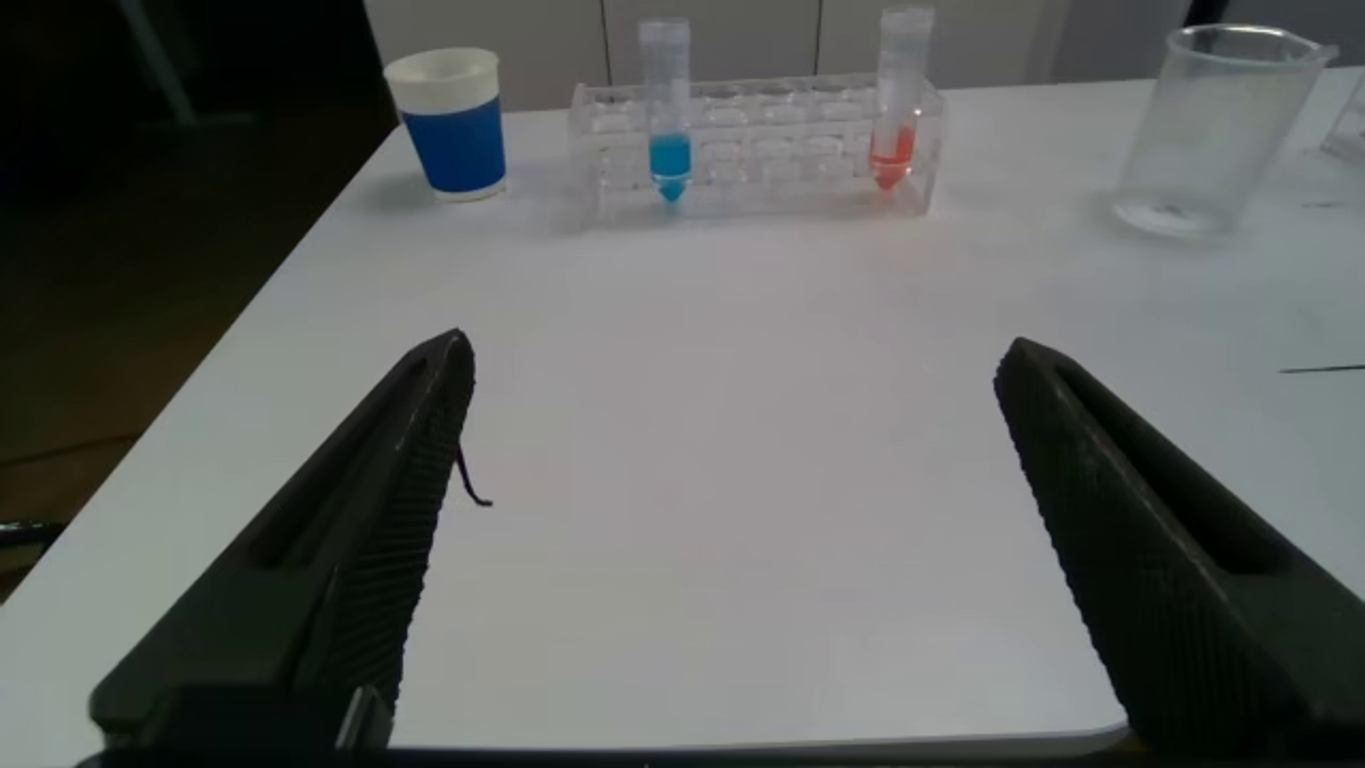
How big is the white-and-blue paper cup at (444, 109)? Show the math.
Actual size ≈ 10.5 cm
Opposite edges: (440, 49), (450, 198)
Size in the image = √((450 − 440)² + (198 − 49)²) = 149 px
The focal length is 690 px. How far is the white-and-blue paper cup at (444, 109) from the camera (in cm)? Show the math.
Depth = focal length × actual size / size in the image = 690 × 10.5 / 149 = 48.6 cm
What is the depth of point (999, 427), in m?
0.312
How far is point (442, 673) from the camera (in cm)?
23.7
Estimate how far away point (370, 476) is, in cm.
8.4
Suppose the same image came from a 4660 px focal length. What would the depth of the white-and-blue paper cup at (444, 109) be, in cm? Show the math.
Depth = focal length × actual size / size in the image = 4660 × 10.5 / 149 = 328.4 cm
